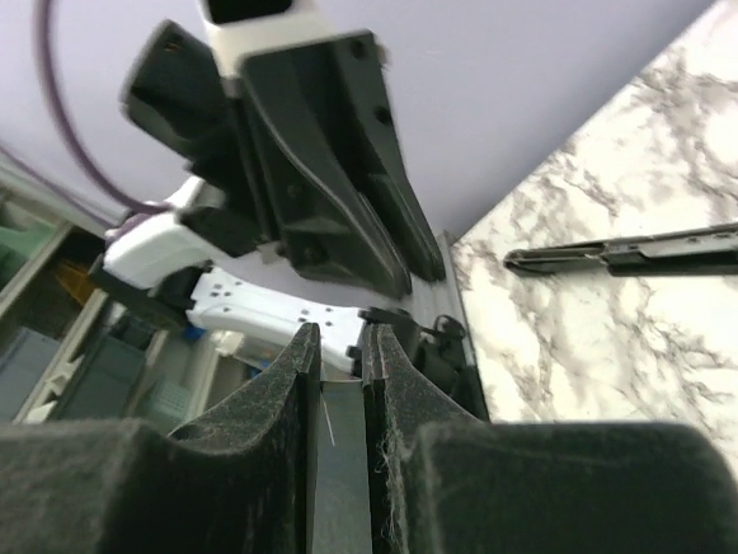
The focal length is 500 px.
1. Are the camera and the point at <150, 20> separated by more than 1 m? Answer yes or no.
No
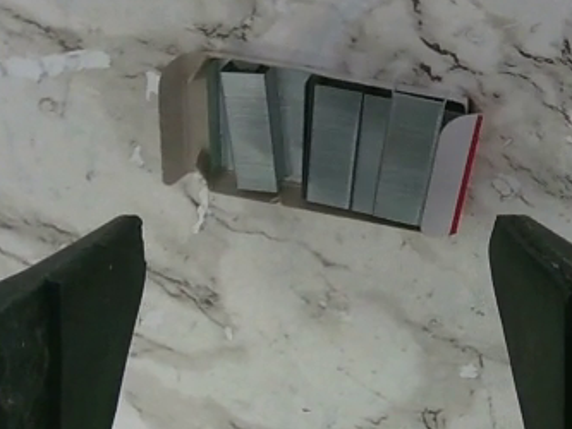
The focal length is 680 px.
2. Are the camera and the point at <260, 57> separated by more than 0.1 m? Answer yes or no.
Yes
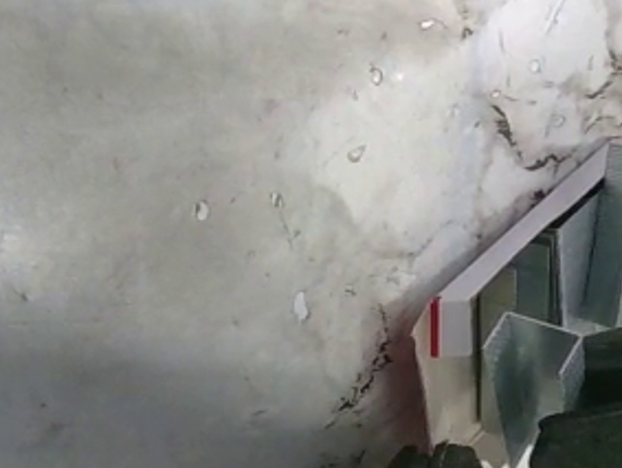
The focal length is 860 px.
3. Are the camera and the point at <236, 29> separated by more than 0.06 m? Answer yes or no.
Yes
